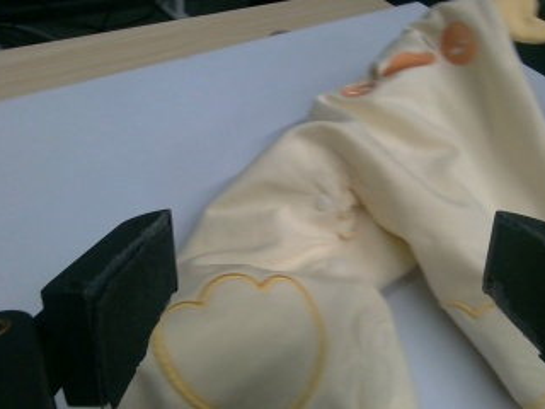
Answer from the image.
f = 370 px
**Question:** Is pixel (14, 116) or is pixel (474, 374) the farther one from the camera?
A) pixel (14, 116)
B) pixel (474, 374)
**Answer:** A) pixel (14, 116)

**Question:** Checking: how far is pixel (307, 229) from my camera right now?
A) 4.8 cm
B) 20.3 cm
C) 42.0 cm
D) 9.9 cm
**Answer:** B) 20.3 cm

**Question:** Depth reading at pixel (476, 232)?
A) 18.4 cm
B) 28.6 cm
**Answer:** A) 18.4 cm

